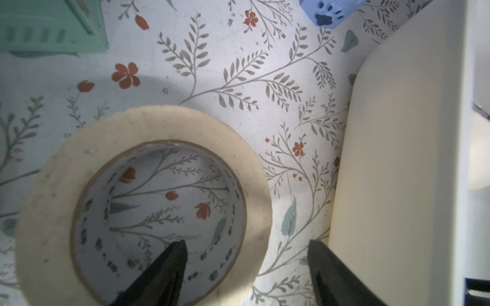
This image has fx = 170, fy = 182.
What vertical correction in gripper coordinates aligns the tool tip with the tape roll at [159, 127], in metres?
Up 0.060 metres.

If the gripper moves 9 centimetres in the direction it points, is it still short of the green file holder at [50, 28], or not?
No.

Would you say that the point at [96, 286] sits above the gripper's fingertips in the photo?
No.

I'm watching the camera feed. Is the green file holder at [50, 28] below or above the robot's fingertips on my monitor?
Above.

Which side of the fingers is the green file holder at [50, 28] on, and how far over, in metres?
Left 0.095 metres.

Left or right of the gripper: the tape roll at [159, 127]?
Left.

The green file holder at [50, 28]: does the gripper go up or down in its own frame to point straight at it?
Up.

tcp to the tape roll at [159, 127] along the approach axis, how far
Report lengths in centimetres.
2.0 centimetres.

